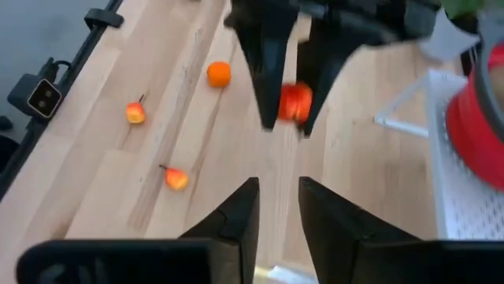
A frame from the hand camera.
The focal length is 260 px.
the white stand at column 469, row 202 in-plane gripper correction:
right 8.8 inches and down 4.0 inches
